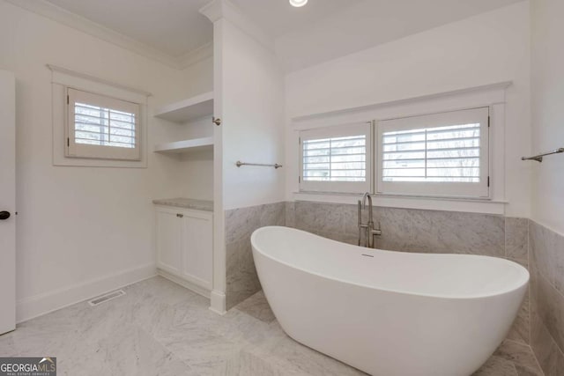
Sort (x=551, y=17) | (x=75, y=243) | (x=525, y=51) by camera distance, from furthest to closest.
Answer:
1. (x=75, y=243)
2. (x=525, y=51)
3. (x=551, y=17)

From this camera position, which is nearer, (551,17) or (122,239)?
(551,17)

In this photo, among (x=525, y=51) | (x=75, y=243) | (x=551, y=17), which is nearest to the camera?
(x=551, y=17)

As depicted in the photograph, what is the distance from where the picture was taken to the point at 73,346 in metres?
1.50

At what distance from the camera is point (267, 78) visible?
7.71ft

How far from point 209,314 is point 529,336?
7.65 ft

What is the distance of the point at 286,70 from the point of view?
2541 millimetres

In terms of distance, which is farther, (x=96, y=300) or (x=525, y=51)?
(x=96, y=300)

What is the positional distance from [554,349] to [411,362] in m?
0.82

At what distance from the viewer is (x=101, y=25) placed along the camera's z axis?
2.13m

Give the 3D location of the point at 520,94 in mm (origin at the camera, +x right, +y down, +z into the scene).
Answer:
(1648, -646, 1539)

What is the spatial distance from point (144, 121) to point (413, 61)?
2787mm

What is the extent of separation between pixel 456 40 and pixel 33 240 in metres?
3.77

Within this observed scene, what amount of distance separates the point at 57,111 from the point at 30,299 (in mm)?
1591

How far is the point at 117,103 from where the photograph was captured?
2.31 meters

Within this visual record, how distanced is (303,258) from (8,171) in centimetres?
237

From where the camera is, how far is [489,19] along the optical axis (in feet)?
5.31

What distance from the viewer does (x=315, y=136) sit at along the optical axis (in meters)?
2.39

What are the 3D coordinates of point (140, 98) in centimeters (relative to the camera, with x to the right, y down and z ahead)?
(-159, -101, 251)

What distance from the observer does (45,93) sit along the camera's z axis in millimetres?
1892

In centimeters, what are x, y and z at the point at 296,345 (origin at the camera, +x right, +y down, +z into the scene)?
(10, 109, 154)

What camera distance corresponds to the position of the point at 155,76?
8.67 feet
